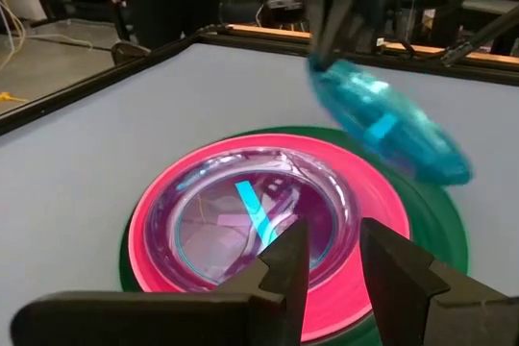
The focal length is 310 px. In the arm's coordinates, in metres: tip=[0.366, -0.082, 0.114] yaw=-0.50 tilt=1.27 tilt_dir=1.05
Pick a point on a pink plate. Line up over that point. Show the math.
Pink plate: pixel (373, 208)
Spot straight below the gripper: (317, 336)
Gap right in the image ≈ 0.047 m
Gap up in the image ≈ 0.098 m
Image right, in the arm's axes = (cos(yaw), sin(yaw)) = (cos(-0.50), sin(-0.50)) = (0.878, -0.479)
Image up, in the arm's axes = (-sin(yaw), cos(yaw)) = (0.479, 0.878)
Move = gap right · image right + gap up · image up = 0.047 · (0.878, -0.479) + 0.098 · (0.479, 0.878) = (0.088, 0.064) m
Target = tip + move = (0.366, -0.082) + (0.088, 0.064) = (0.454, -0.018) m
Length of the move = √(0.088² + 0.064²) = 0.109 m
Lined up before the move (within 0.02 m)? 0.109 ≥ 0.02, so no
